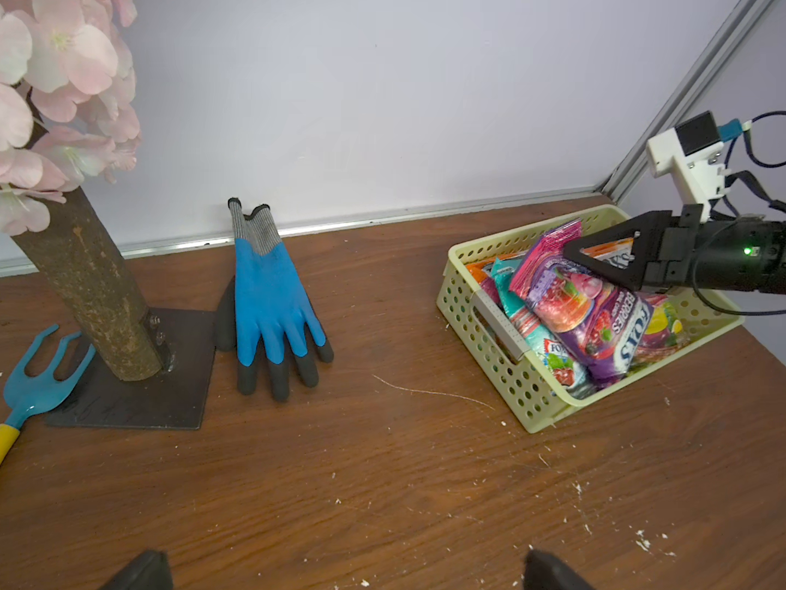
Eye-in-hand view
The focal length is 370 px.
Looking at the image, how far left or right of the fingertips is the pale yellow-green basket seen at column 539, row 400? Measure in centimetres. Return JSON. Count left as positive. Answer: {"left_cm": -20.0}
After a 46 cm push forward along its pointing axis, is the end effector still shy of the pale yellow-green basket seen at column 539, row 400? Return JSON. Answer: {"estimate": false}
